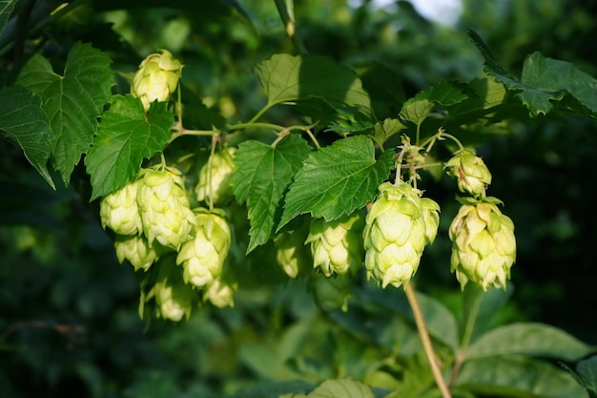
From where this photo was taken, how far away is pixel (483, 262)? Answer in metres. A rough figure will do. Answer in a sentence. Its depth is about 0.43 m.
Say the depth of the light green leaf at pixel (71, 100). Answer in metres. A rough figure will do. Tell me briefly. Roughly 0.44 m.
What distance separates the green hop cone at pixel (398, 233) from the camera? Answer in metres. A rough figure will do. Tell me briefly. 0.41 m from the camera.
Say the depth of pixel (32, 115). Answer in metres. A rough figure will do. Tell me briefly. 0.42 m, roughly.
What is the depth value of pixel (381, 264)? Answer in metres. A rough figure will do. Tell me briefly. Close to 0.41 m.
